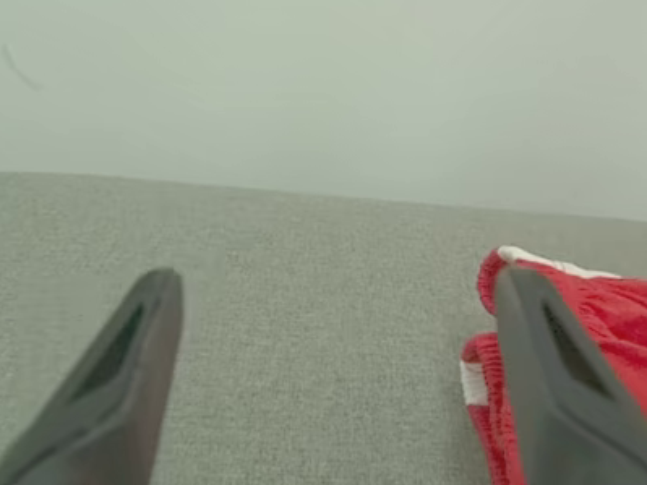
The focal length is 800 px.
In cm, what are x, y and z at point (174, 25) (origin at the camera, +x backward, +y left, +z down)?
(-56.7, 10.8, -15.7)

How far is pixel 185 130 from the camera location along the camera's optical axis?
601 mm

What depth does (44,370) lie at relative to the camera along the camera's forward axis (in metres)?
0.286

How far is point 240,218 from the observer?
16.07 inches

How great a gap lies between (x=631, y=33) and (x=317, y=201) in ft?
0.944

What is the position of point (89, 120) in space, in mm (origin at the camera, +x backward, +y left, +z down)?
(-599, 178, -93)

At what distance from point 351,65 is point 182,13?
12.7 centimetres

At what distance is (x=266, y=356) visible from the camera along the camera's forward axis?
0.975 ft

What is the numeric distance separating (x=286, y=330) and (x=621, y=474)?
0.800 feet

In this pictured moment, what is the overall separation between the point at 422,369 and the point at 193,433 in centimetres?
8.8

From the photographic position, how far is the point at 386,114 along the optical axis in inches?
23.30

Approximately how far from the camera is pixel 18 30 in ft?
1.876

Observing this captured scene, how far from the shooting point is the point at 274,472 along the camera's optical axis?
24.7cm

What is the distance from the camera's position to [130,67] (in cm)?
58.1

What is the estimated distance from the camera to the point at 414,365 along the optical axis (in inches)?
11.67

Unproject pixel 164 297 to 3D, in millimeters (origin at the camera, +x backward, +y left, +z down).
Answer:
(-100, 20, 7)
